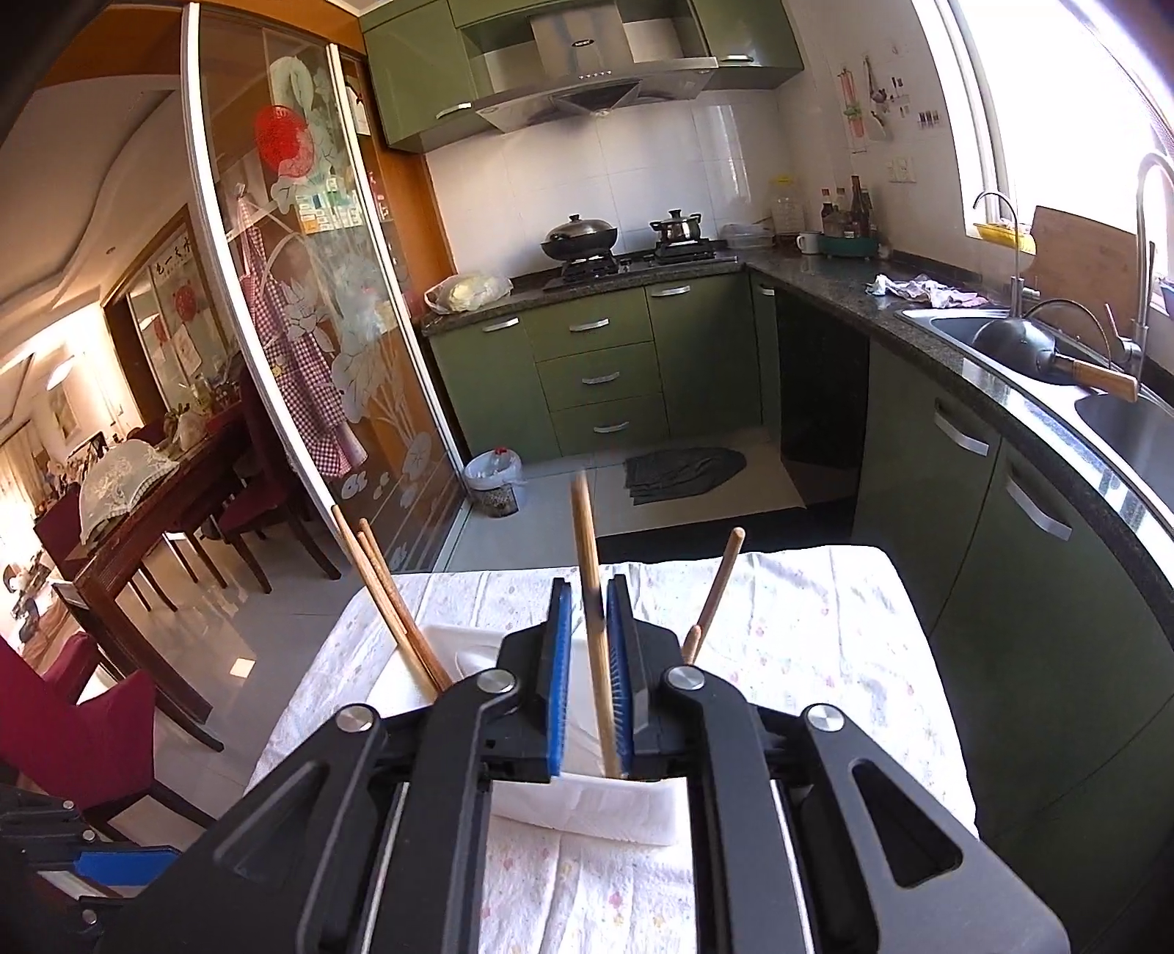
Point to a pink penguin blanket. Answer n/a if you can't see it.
n/a
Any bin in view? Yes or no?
yes
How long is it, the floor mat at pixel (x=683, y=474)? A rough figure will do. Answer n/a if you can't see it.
0.51 meters
